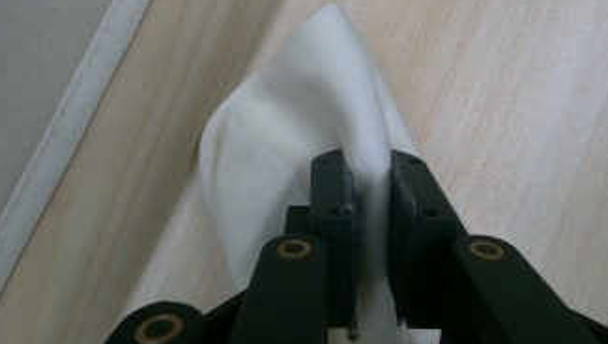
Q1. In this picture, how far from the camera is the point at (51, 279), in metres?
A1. About 0.122 metres from the camera.

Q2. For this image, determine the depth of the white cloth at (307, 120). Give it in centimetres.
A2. 9.7 centimetres or so.

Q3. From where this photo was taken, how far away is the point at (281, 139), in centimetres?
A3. Approximately 9.9 centimetres.

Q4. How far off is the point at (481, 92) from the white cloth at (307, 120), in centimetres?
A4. About 5.5 centimetres, straight-line.

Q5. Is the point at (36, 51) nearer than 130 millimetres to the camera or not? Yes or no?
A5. yes

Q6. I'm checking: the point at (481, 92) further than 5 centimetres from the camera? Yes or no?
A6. yes

